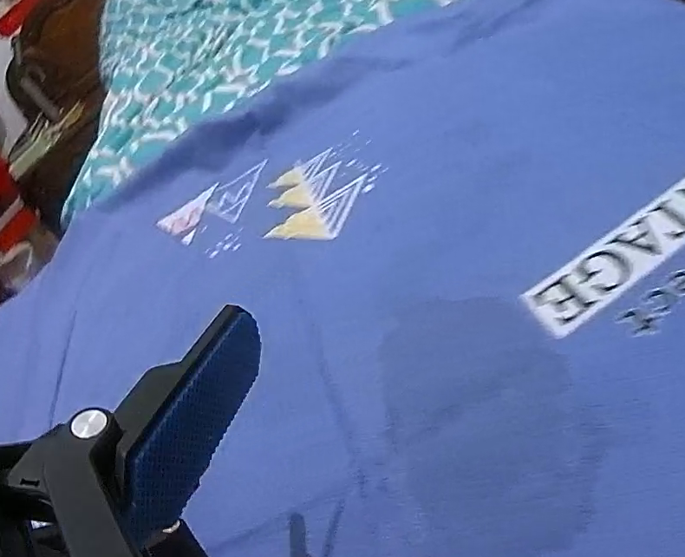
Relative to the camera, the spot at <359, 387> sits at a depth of 0.279 m.
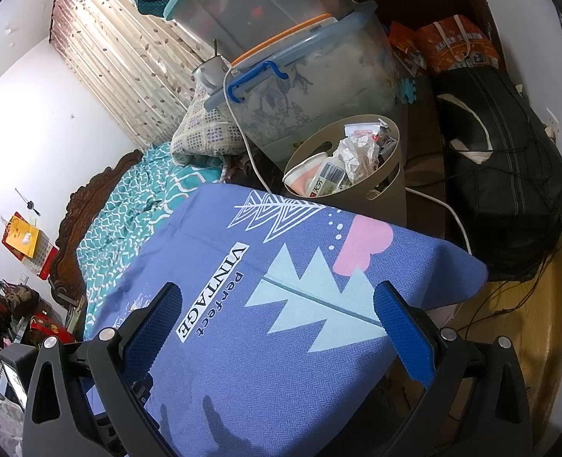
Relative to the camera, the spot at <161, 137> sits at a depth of 1.901 m.
